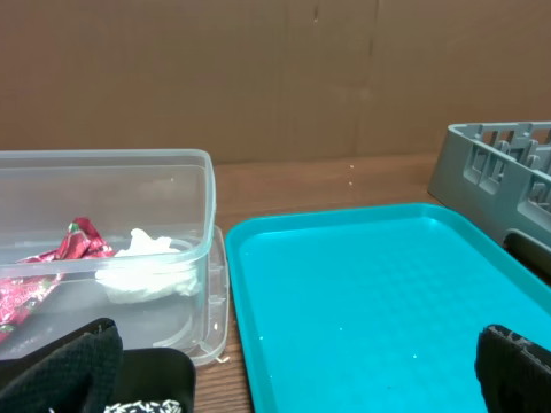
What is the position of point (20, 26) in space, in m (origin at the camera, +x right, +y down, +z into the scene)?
(-0.317, -0.224, 0.484)

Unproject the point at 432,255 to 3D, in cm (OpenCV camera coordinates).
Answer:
(18.0, 5.6, 41.5)

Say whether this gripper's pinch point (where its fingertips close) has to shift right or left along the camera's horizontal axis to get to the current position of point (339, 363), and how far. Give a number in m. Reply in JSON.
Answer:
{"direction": "right", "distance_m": 0.045}

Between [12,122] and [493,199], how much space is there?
0.65 meters

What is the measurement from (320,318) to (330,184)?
281 mm

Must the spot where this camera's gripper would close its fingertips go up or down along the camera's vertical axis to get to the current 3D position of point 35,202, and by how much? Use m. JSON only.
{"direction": "up", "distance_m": 0.038}

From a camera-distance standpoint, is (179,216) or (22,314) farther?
(179,216)

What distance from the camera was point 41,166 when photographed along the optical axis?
1.222 ft

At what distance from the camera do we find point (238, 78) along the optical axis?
0.57m

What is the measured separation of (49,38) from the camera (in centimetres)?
49.6

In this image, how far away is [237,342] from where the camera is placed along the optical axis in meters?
0.31

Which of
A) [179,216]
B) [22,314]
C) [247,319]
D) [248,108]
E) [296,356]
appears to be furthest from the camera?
[248,108]

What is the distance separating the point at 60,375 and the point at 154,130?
545mm

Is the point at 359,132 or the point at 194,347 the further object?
the point at 359,132

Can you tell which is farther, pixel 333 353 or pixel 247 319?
pixel 247 319

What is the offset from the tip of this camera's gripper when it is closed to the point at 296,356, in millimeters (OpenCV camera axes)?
(12, 85, 200)

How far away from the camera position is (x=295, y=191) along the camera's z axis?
551mm

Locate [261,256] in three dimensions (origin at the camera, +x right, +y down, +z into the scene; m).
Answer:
(-0.015, 0.054, 0.404)

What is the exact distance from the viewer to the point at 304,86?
0.59 m

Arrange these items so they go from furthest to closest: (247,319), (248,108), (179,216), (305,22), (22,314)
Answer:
(248,108)
(305,22)
(179,216)
(247,319)
(22,314)

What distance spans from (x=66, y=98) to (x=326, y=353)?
0.49 meters

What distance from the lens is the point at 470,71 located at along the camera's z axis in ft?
2.11

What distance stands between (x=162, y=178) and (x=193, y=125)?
22.0 cm

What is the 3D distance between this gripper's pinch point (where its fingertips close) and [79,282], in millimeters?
186

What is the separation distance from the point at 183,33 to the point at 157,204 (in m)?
0.26

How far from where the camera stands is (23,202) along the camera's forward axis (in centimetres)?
38.8

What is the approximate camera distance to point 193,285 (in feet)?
0.82
